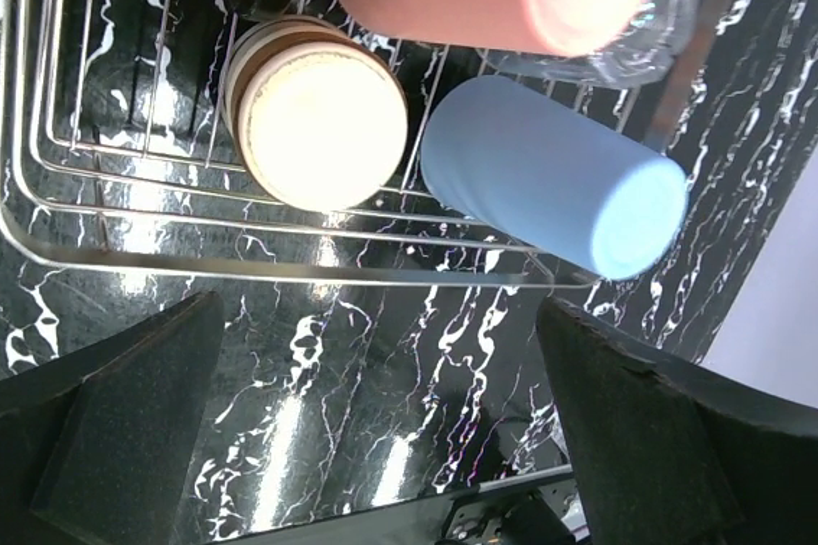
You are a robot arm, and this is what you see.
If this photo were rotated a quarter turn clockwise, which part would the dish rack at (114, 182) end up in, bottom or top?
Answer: top
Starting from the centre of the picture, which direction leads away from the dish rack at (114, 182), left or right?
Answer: right
